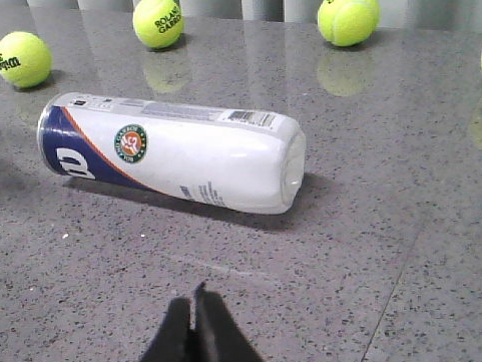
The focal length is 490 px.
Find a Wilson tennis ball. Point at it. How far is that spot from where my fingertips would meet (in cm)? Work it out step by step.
Where the fingertips would meet: at (199, 332), depth ≈ 11.7 cm
Wilson tennis ball: at (157, 20), depth ≈ 63.4 cm
Ahead = object depth − fingertip depth = 63.4 − 11.7 = 51.7 cm
Right of the fingertips ≈ -4.0 cm
Down from the fingertips ≈ -25.8 cm
Straight-line distance = √(ahead² + right² + down²) = √(51.7² + (-4.0)² + (-25.8)²) = 57.9 cm
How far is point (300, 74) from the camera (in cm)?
55.0
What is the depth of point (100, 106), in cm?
38.8
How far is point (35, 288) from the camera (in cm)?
33.9
